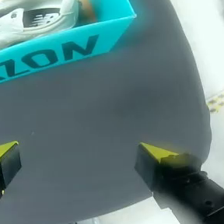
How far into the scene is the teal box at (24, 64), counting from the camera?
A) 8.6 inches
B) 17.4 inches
A
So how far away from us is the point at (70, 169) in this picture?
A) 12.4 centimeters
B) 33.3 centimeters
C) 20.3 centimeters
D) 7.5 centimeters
B
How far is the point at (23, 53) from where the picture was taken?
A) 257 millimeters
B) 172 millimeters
B
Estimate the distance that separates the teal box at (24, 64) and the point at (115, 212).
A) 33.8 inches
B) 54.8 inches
B
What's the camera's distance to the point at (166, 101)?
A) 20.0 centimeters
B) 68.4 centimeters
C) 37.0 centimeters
C
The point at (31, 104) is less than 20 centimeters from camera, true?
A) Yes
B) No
B
